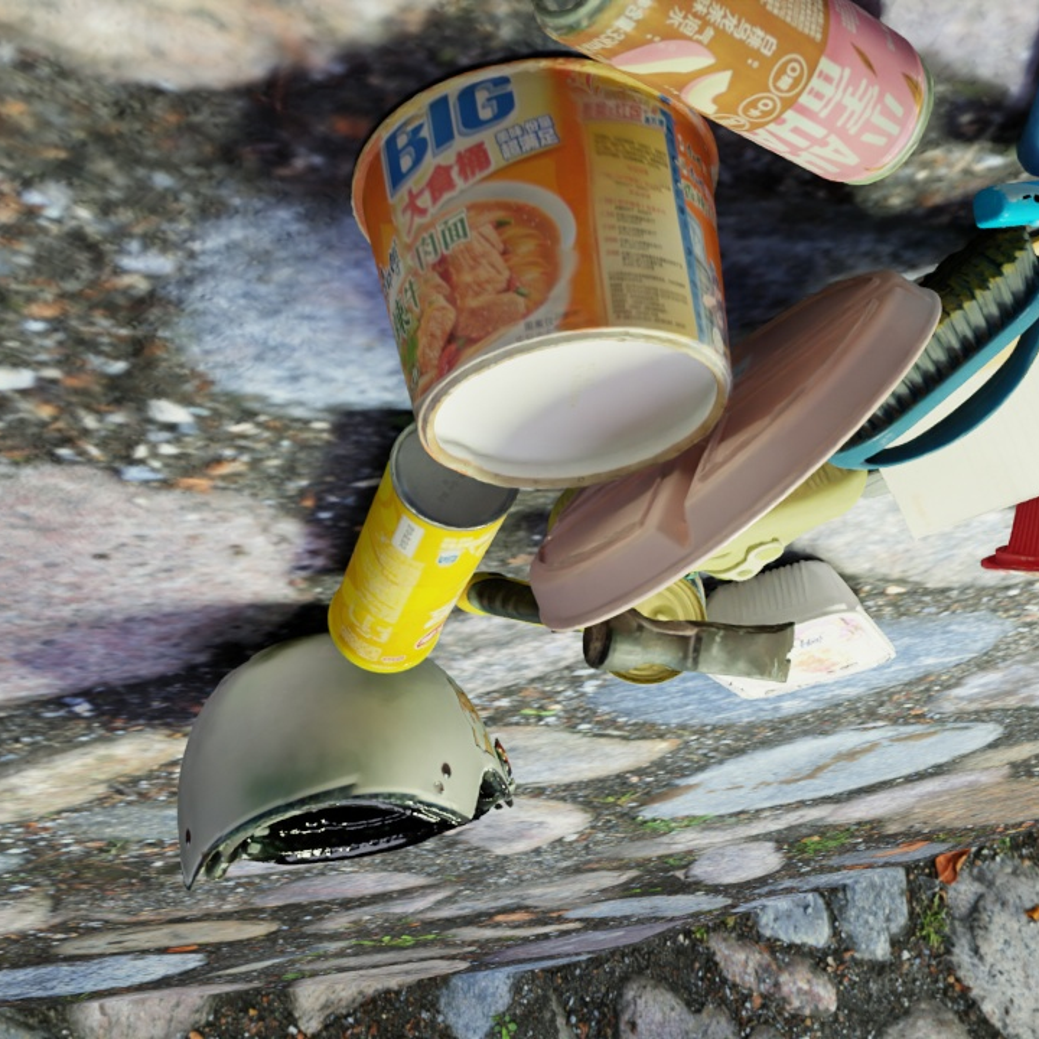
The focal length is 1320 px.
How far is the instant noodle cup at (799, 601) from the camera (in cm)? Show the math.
Edges: (709, 675), (881, 629)
Physical span across the line of sight ≈ 14.1 cm
Apparent span = sqrt((881 - 709)^2 + (675 - 629)^2) = 178 px
Depth = focal length * physical span / apparent span = 1320 * 14.1 / 178 = 104.6 cm
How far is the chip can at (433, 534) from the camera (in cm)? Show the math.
Edges: (458, 472), (352, 664)
Physical span across the line of sight ≈ 12.7 cm
Apparent span = sqrt((458 - 352)^2 + (664 - 472)^2) = 219 px
Depth = focal length * physical span / apparent span = 1320 * 12.7 / 219 = 76.5 cm
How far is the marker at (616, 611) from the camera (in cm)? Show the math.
Edges: (543, 626), (703, 611)
Physical span across the line of sight ≈ 12.3 cm
Apparent span = sqrt((703 - 543)^2 + (626 - 611)^2) = 161 px
Depth = focal length * physical span / apparent span = 1320 * 12.3 / 161 = 100.8 cm
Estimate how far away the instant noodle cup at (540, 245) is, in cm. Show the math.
Edges: (540, 55), (540, 489)
Physical span across the line of sight ≈ 17.2 cm
Apparent span = 489 - 55 = 434 px
Depth = focal length * physical span / apparent span = 1320 * 17.2 / 434 = 52.3 cm
